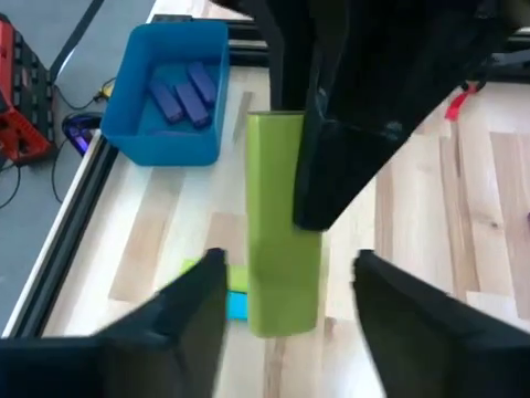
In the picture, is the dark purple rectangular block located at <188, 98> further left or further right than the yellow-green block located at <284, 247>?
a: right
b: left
b

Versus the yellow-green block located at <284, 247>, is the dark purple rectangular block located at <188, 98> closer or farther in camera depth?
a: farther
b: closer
a

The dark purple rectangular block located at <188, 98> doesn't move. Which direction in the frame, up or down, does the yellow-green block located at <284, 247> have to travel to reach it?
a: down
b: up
b

